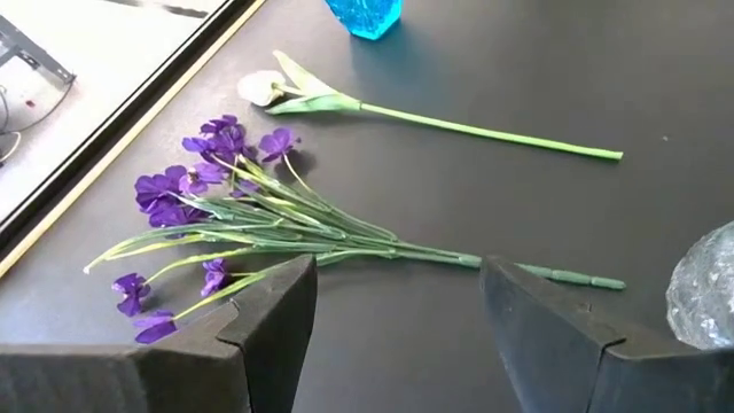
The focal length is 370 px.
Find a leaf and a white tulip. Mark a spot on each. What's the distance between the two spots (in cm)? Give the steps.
Leaf: at (327, 102), depth ≈ 32.2 cm
White tulip: at (258, 91), depth ≈ 35.6 cm
Difference across the image ≈ 7.3 cm
Depth difference = 35.6 - 32.2 = 3.4 cm
Straight-line distance = √(difference across the image² + depth difference²) = √(7.3² + 3.4²) = 8.1 cm
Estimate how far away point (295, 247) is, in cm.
26.0
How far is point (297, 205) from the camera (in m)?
0.278
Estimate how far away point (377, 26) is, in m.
0.356
